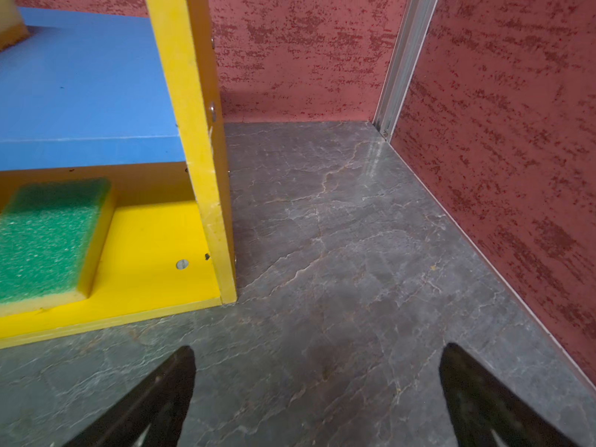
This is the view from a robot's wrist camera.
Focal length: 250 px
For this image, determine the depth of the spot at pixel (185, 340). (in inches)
7.7 in.
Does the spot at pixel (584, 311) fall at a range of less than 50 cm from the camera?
Yep.
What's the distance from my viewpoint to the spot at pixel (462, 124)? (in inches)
13.6 in.
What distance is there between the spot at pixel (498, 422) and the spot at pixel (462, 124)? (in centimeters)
38.2 cm.
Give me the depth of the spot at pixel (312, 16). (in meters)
0.364 m.
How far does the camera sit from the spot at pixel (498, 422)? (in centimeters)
6.5 cm.
